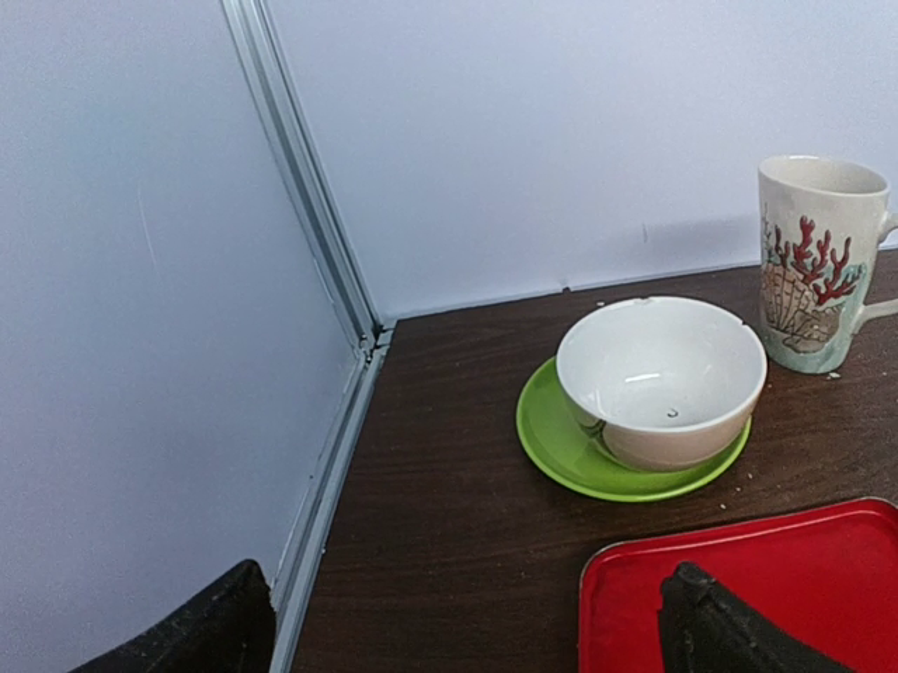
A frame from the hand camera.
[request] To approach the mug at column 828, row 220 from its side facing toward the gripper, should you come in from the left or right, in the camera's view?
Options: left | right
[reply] left
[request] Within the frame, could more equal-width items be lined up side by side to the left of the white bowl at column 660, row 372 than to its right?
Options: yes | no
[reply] yes
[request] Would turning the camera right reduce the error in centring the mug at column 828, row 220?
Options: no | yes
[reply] yes
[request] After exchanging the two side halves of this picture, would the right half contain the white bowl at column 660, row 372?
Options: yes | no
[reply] no
